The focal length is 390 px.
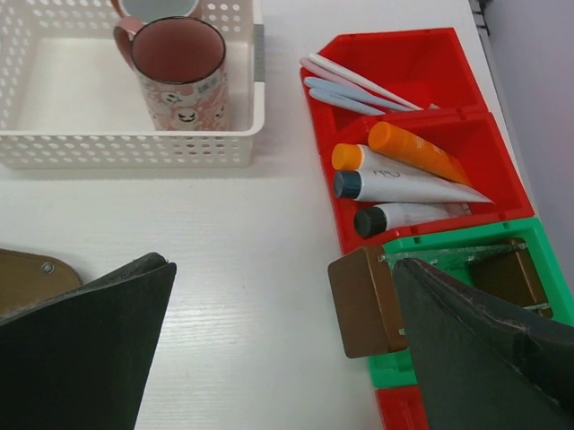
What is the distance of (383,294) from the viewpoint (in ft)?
0.906

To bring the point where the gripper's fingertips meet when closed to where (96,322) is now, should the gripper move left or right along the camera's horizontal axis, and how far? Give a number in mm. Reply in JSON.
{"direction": "left", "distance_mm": 43}

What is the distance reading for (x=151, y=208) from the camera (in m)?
0.419

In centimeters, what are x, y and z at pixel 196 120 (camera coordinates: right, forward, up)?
(-8.9, 38.1, 9.3)

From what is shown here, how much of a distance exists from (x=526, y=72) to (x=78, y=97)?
59.2cm

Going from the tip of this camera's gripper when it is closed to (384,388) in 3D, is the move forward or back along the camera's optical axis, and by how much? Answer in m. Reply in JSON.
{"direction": "forward", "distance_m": 0.188}

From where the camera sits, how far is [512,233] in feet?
1.170

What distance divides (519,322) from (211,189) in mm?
381

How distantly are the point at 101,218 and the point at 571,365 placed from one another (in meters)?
0.427

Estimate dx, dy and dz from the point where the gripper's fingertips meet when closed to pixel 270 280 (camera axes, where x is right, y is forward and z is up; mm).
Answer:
(-15, 251, -50)

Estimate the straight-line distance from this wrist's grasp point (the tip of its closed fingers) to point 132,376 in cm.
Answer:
6.4

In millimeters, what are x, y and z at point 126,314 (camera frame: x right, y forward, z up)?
(-45, 108, -28)

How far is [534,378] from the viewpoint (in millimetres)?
66

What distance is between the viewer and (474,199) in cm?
39.6

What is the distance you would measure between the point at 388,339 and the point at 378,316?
18 mm

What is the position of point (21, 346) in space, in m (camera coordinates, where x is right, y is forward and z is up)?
(-0.045, 0.066, -0.022)

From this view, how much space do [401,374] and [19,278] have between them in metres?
0.354

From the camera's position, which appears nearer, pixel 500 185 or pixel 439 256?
pixel 439 256

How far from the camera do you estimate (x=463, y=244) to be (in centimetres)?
35.4

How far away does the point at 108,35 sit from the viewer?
1.614ft

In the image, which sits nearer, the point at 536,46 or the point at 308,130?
the point at 308,130

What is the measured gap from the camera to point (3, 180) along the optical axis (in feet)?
1.371

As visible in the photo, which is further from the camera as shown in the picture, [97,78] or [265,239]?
[97,78]

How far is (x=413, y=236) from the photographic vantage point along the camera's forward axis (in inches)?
13.53

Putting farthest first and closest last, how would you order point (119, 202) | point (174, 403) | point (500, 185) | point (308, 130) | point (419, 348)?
point (308, 130)
point (119, 202)
point (500, 185)
point (174, 403)
point (419, 348)

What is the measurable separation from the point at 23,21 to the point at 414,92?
0.486m

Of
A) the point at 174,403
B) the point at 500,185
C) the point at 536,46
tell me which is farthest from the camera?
the point at 536,46
